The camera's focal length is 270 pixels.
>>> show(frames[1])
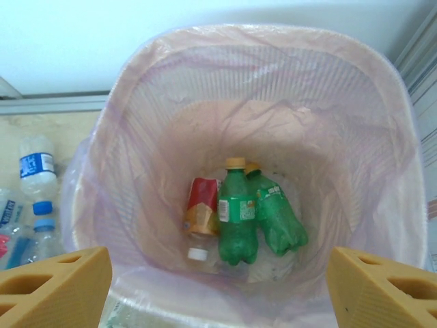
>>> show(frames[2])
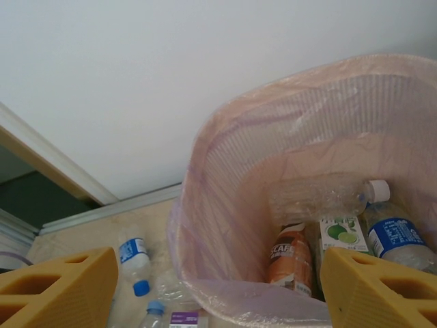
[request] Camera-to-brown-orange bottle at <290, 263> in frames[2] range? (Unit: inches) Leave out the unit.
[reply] 13.6
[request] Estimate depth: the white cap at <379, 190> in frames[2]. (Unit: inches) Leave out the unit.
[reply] 14.4
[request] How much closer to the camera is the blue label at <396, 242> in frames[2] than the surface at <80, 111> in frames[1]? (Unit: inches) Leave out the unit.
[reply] 12.1
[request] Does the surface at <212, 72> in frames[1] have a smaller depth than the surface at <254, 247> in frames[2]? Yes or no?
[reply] yes
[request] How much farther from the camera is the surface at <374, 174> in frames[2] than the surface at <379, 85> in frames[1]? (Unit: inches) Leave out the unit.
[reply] 5.6
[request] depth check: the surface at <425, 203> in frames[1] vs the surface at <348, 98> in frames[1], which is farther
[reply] surface at <348, 98> in frames[1]
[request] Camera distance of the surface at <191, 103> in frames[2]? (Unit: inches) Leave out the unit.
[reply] 24.1
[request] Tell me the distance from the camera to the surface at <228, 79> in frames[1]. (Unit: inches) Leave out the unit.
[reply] 11.8
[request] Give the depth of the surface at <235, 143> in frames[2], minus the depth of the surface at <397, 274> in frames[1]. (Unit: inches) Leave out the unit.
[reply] 10.8
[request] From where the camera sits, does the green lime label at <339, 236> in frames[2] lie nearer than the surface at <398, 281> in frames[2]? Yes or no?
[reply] no
